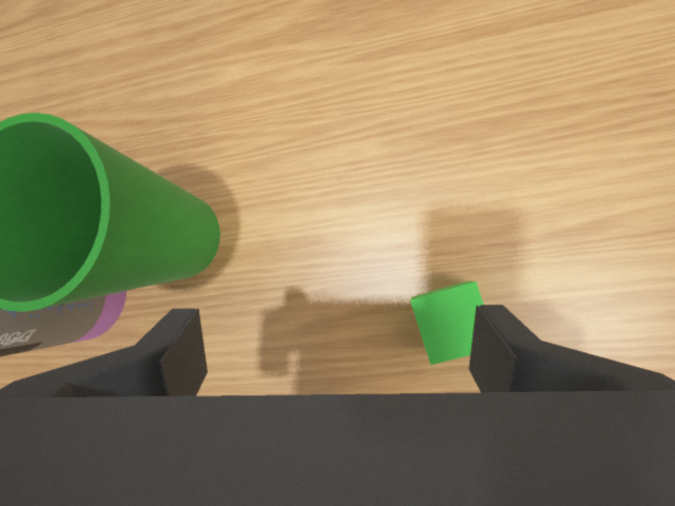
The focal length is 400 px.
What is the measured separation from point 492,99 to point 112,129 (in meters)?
0.206

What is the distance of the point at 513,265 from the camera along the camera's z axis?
18.2 cm

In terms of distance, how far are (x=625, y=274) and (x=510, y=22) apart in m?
0.126

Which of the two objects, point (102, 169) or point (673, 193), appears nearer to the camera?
point (102, 169)

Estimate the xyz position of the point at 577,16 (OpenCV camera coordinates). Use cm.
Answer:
(10.9, -10.7, 18.2)

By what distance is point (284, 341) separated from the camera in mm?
202

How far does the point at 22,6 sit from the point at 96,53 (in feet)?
0.215

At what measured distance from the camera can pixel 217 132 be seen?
216 mm

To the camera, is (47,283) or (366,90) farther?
(366,90)

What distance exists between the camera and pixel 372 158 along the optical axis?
0.198 m

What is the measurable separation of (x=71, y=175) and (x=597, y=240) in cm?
22.6

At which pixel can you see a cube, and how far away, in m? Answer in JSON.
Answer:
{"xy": [447, 320], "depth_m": 0.161}

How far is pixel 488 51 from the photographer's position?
0.189 metres

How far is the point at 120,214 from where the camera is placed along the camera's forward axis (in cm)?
13.0

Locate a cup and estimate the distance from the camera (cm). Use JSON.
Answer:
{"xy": [68, 215], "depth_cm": 17.6}

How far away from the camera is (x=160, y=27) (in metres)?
0.227

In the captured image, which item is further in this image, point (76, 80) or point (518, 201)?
point (76, 80)

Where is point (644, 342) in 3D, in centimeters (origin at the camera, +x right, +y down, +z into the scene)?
(13.0, 3.8, 17.0)

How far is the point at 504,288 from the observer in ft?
0.598
